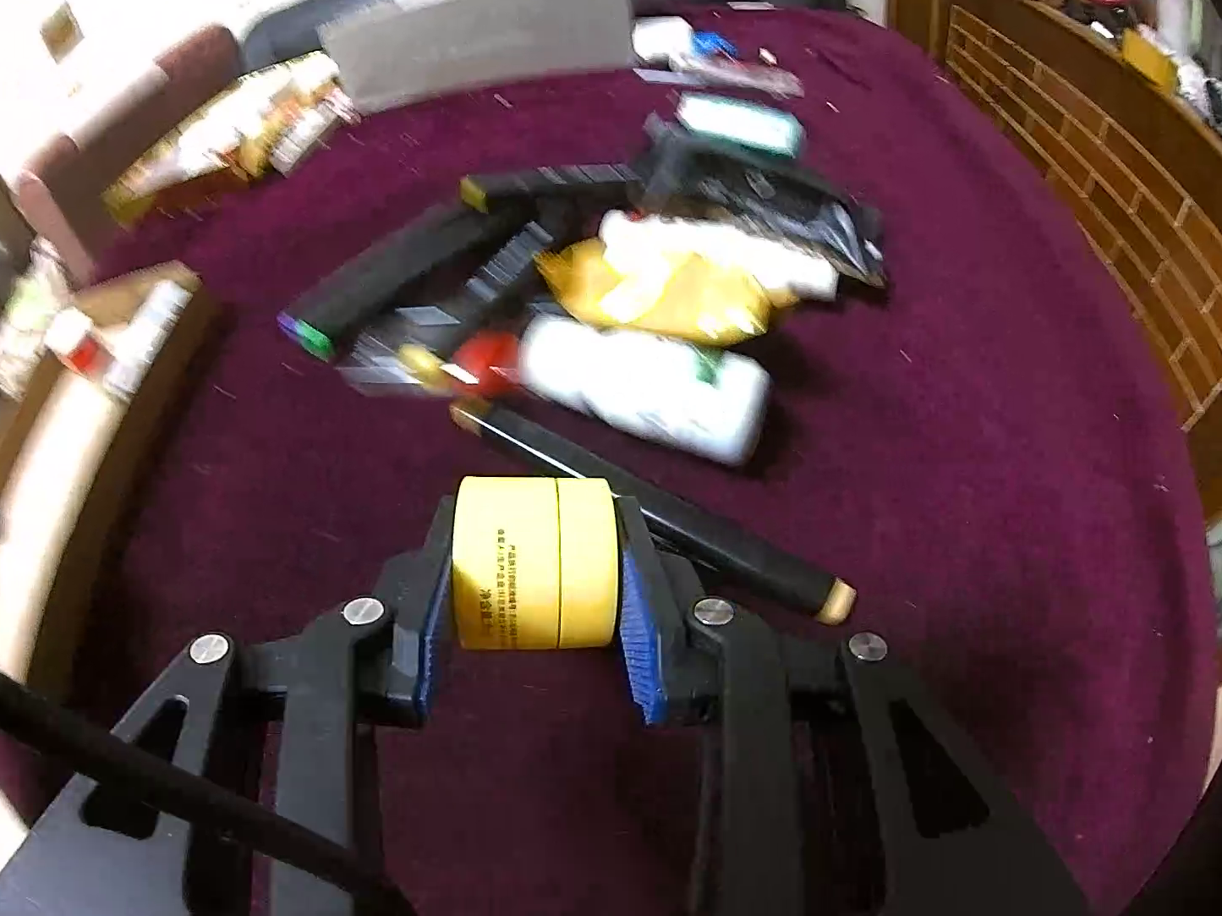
How wide do my fingers need to spread to hold the white bottle at (x=646, y=387)?
A. 0.060 m B. 0.034 m
-> B
Estimate the real-world distance between the yellow tape roll at (x=536, y=565) and the yellow bag at (x=671, y=294).
A. 0.178 m B. 0.101 m C. 0.311 m D. 0.058 m
-> B
Is the white bottle at (x=646, y=387) nearer to the camera than the yellow tape roll at (x=536, y=565), or the other way round?
A. the yellow tape roll B. the white bottle
-> A
What depth does the camera see the yellow bag at (x=671, y=294) at?
A. 0.163 m B. 0.101 m
-> A
